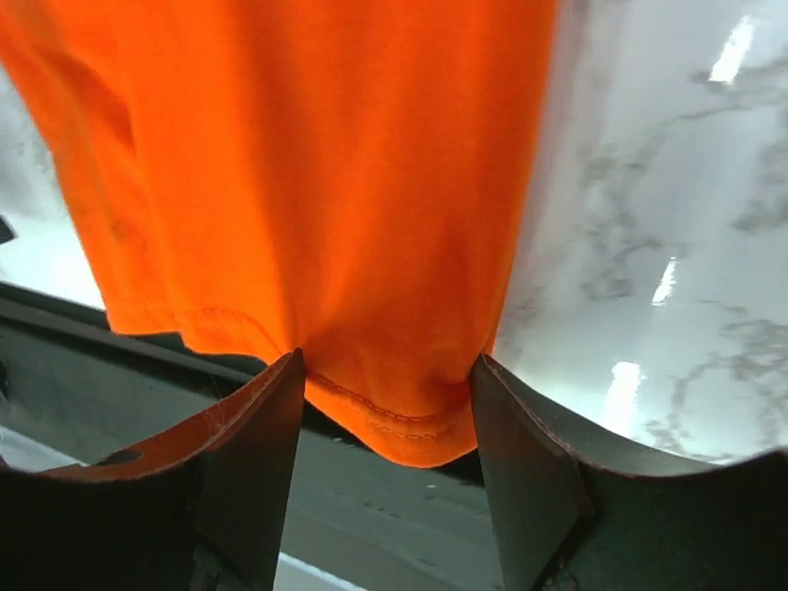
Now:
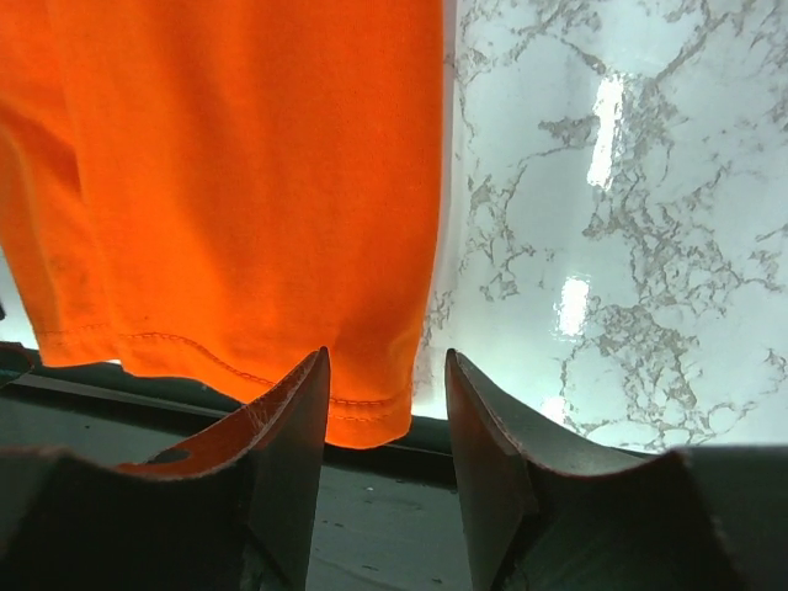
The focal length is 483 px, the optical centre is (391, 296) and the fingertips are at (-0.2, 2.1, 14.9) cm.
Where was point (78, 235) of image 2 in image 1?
[136, 200]
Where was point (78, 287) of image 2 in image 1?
[140, 255]
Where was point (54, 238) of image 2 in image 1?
[115, 203]
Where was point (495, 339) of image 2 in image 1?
[592, 346]
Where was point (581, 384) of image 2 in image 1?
[701, 409]
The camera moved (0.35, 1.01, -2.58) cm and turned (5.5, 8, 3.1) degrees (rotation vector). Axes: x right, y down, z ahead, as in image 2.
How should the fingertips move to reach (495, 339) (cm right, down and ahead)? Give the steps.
Same point in image 1: (592, 346)
Lens distortion: small
Corrected for the turn = (592, 346) rotated by (-5.5, -8, -3.1) degrees = (522, 381)
Shift in y = 381 - 339 = 42 px
Pixels from centre = 381 - 296 = 85 px
Depth = (focal length * move down - pixels from centre * move ahead) / shift = (483 * 1.01 - 85 * (-2.58)) / 42 = (487.83 - (-219.3)) / 42 = 707.13 / 42 = 16.8 cm
Right of the camera = (x - centre x) * depth / focal length = (495 - 391) * 16.8 / 483 = 3.6 cm
Down from the camera = (y - centre y) * depth / focal length = (339 - 296) * 16.8 / 483 = 1.5 cm
Offset = (right, down, depth) - fingertips = (3.6, 1.5, 16.8) - (-0.2, 2.1, 14.9) = (3.8, -0.6, 1.9) cm
Between the fingers? no
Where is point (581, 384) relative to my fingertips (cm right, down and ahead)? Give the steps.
Same point in image 1: (701, 409)
Lens distortion: small
Corrected for the turn = (701, 409) rotated by (-5.5, -8, -3.1) degrees = (626, 434)
Shift in y = 434 - 384 = 50 px
Pixels from centre = 434 - 296 = 138 px
Depth = (focal length * move down - pixels from centre * move ahead) / shift = (483 * 1.01 - 138 * (-2.58)) / 50 = (487.83 - (-356.04)) / 50 = 843.87 / 50 = 16.9 cm
Right of the camera = (x - centre x) * depth / focal length = (581 - 391) * 16.9 / 483 = 6.6 cm
Down from the camera = (y - centre y) * depth / focal length = (384 - 296) * 16.9 / 483 = 3.1 cm
Offset = (right, down, depth) - fingertips = (6.6, 3.1, 16.9) - (-0.2, 2.1, 14.9) = (6.8, 1.0, 2.0) cm
Between the fingers? no
